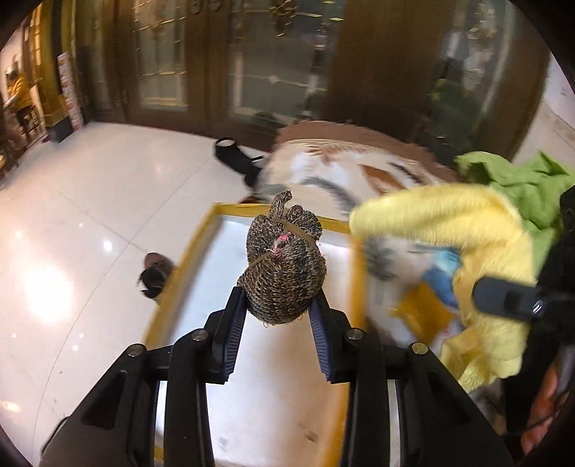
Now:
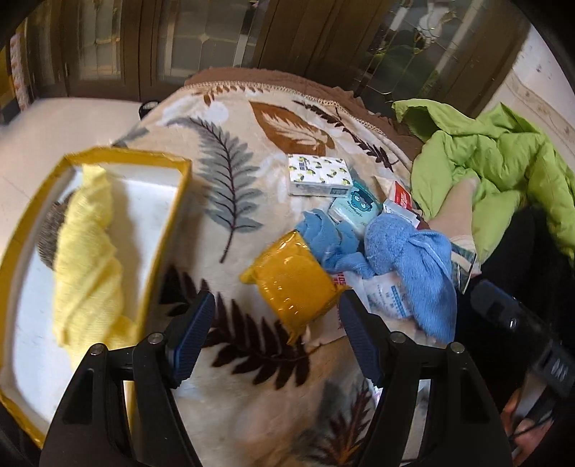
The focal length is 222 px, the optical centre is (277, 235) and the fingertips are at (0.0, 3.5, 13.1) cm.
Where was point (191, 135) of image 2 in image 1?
[328, 197]
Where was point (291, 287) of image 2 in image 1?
[422, 316]
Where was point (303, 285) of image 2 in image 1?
[429, 315]
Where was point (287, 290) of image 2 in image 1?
[419, 319]
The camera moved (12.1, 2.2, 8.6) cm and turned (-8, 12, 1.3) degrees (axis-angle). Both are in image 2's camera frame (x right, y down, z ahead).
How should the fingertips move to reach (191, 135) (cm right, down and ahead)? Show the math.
Same point in image 1: (328, 197)
Lens distortion: too large to triangulate
Depth by eye ≈ 25.6 cm
Right of the camera ≈ -11.4 cm
Down from the camera ≈ -13.3 cm
From the fingertips = (right, down, depth) − fingertips = (-11.4, -13.3, 25.6) − (0.0, 3.5, 13.1) = (-11.4, -16.8, 12.5) cm
Is that point where the fingertips would close? no
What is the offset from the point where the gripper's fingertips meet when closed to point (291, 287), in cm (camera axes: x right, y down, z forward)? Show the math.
Same point in image 1: (422, 316)
Lens distortion: too large to triangulate
Depth by eye ≈ 16.1 cm
Right of the camera = (x − centre x) × depth ÷ focal length = (291 − 277) × 16.1 ÷ 222 = 1.0 cm
Down from the camera = (y − centre y) × depth ÷ focal length = (287 − 235) × 16.1 ÷ 222 = 3.8 cm
From the fingertips = (right, down, depth) − fingertips = (1.0, 3.8, 16.1) − (0.0, 3.5, 13.1) = (1.0, 0.3, 3.0) cm
Is that point where the fingertips would close? no
